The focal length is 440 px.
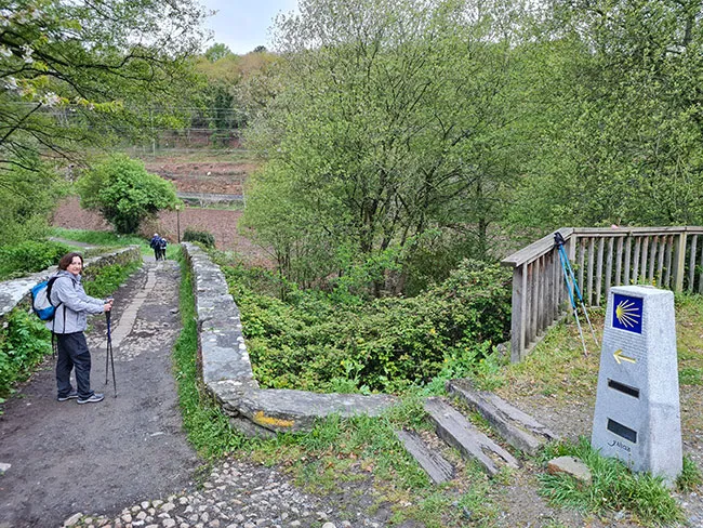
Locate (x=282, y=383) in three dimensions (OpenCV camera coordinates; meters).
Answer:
(-0.74, 1.29, 4.74)

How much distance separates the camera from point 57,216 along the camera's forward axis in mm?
41656

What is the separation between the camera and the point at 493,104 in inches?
434

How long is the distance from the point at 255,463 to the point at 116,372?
340 cm

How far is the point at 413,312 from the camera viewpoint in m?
6.42

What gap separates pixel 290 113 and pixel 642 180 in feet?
30.0

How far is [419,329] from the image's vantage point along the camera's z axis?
19.2 feet

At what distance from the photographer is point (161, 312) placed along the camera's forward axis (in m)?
9.48

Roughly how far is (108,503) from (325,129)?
8702 mm

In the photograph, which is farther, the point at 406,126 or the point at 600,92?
the point at 406,126

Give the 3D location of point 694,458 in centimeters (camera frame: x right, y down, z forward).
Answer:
(238, 135, 304)

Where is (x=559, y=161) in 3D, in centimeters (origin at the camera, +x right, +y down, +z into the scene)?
(409, -201, 862)

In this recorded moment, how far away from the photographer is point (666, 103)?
25.5 ft

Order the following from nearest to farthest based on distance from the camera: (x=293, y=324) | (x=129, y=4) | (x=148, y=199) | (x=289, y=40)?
(x=293, y=324), (x=129, y=4), (x=289, y=40), (x=148, y=199)

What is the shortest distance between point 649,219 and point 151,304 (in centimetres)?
1040

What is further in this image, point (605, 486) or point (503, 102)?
point (503, 102)

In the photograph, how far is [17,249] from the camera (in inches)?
549

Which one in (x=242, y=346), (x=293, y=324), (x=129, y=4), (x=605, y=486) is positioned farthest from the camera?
(x=129, y=4)

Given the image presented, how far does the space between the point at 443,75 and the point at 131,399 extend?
9.66m

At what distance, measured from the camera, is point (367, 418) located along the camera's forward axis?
12.7 ft

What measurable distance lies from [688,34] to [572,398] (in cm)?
835

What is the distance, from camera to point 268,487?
3.29m

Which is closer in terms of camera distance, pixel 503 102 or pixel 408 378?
pixel 408 378
